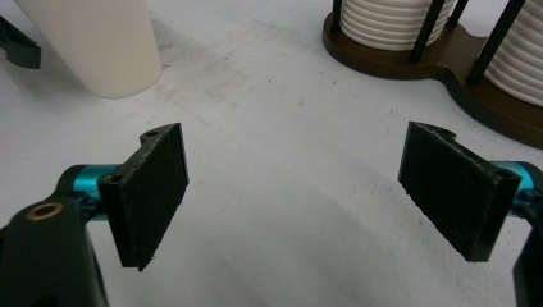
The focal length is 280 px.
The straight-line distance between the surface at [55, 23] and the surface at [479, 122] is 241 millimeters.
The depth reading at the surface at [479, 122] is 161 millimeters.
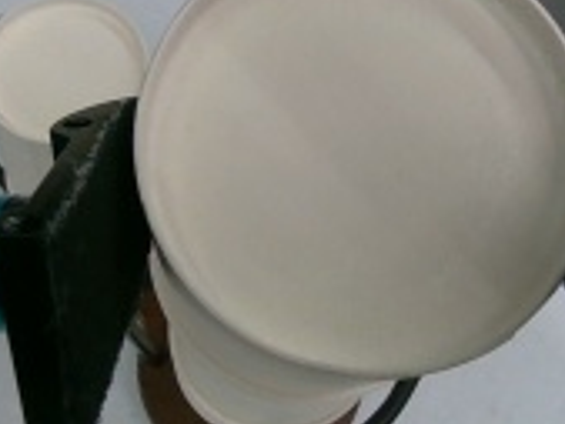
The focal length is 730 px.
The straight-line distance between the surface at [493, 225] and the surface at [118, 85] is 163 millimeters.
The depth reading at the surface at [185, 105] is 96 millimeters.
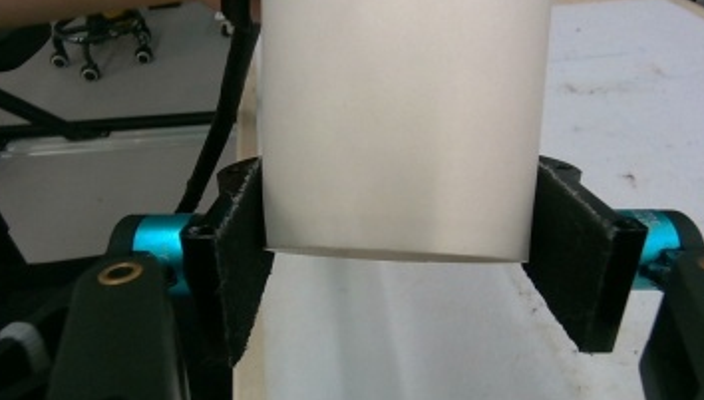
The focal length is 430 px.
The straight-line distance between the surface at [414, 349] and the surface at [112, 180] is 1367 millimeters.
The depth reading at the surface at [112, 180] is 1338 millimeters.
